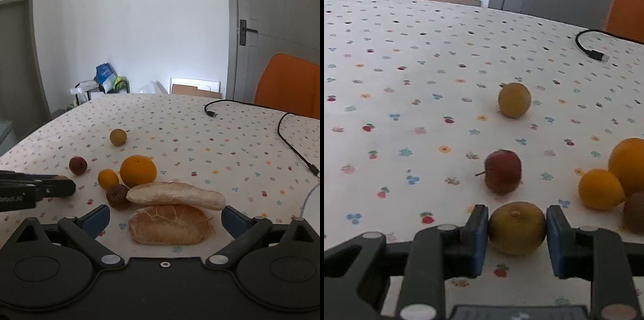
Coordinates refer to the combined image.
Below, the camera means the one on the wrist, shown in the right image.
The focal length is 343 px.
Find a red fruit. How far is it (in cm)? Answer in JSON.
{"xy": [503, 171], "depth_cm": 18.2}
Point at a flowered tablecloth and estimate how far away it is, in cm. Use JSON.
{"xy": [339, 111], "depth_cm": 20.8}
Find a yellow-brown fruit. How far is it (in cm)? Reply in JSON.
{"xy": [517, 228], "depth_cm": 13.4}
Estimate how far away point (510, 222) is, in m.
0.135
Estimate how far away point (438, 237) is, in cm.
9.4
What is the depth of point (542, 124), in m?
0.256
